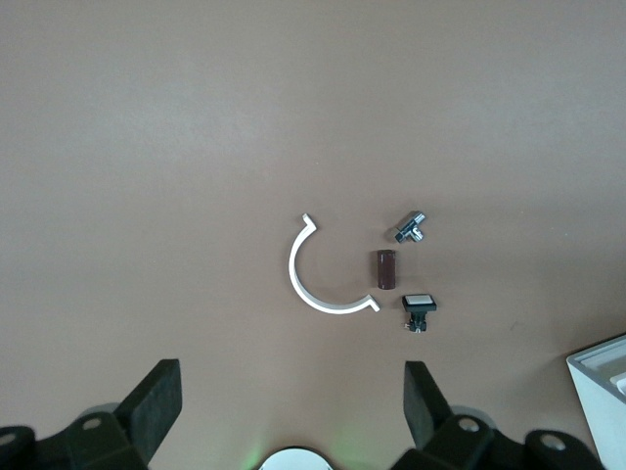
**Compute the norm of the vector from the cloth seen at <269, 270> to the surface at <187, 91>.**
no cloth in view

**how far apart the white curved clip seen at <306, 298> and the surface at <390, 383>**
22.9 cm

